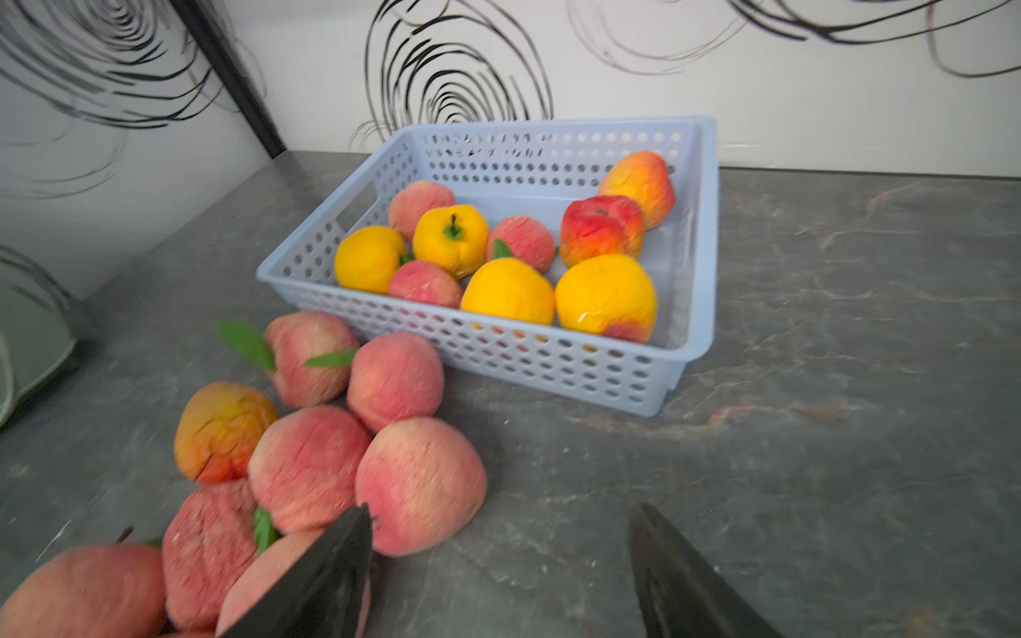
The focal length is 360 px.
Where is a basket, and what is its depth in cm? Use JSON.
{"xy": [512, 169], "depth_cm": 41.9}
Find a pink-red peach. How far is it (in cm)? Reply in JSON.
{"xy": [310, 450], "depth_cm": 20.7}
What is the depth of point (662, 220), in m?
0.330
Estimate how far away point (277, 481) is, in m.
0.199
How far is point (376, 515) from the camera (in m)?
0.182
